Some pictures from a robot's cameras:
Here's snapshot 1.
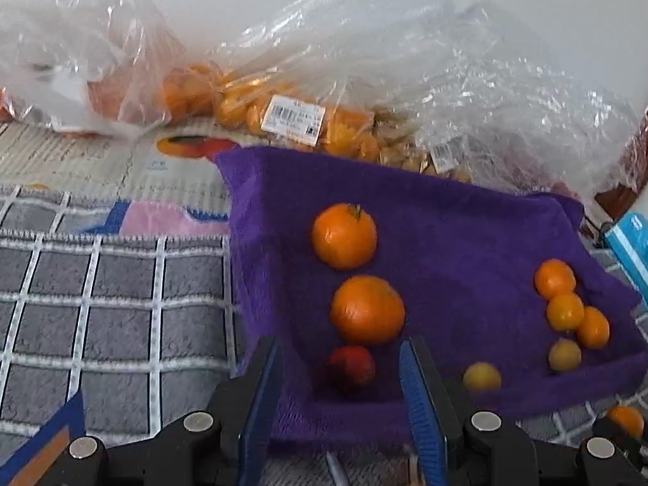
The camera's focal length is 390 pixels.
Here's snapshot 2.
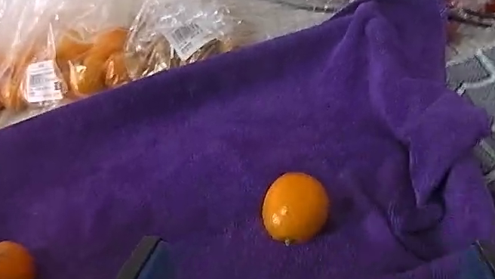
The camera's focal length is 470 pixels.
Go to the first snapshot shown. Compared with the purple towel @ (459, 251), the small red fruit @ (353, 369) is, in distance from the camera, closer.
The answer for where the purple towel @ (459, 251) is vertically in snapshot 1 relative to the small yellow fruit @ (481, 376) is up.
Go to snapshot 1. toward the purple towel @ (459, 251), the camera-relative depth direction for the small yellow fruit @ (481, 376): farther
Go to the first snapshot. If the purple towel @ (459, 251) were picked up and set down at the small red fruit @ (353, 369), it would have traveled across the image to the left.
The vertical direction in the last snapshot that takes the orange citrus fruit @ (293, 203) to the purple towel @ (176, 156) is up.
